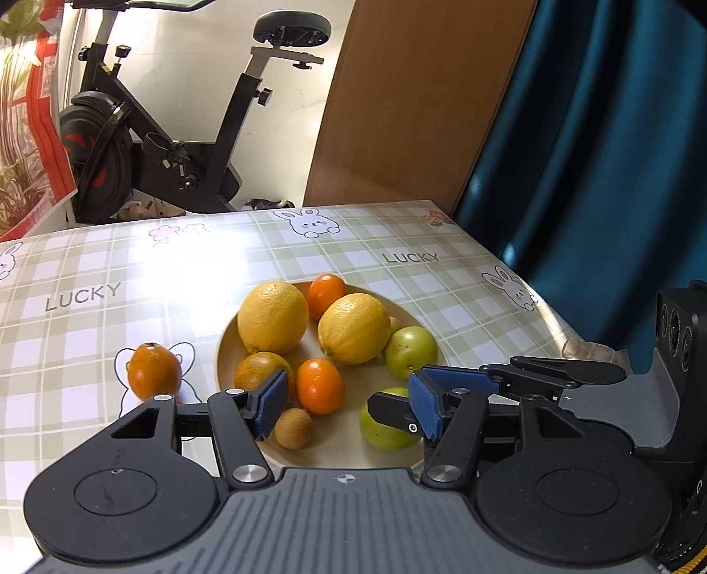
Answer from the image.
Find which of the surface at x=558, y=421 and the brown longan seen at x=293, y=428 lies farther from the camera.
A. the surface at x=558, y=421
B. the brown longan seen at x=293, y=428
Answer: B
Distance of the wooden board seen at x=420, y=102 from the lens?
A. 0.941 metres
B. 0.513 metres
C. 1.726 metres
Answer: B
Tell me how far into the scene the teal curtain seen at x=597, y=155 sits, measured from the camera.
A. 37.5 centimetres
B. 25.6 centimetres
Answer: A
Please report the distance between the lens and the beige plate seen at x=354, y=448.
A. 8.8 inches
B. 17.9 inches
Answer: A
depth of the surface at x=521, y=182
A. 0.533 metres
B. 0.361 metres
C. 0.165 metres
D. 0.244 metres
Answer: A
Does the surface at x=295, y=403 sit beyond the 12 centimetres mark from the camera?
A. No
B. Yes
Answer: B
